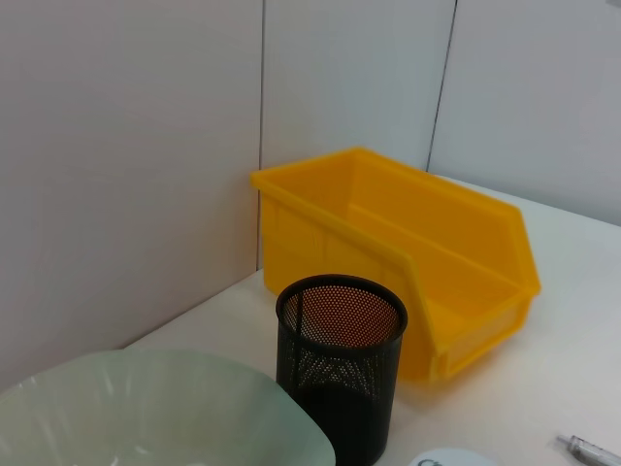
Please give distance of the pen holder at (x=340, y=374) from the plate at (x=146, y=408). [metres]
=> 0.133 metres
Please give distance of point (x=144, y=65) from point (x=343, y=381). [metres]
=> 0.252 metres
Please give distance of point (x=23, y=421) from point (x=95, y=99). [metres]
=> 0.205 metres
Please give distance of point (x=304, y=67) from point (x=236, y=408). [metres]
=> 0.328 metres
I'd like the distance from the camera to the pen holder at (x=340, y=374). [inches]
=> 13.7 inches
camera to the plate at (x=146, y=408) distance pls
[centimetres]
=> 38.7 centimetres
